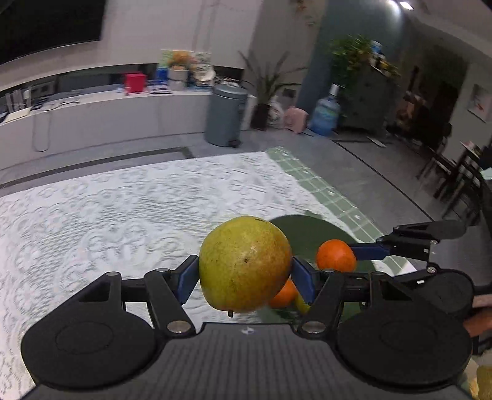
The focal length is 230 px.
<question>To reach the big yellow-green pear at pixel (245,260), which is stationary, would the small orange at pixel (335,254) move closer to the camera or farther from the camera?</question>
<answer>closer</answer>
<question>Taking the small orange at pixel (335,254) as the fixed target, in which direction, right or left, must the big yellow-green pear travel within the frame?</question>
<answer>right</answer>
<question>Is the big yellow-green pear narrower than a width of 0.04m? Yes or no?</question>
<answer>No</answer>
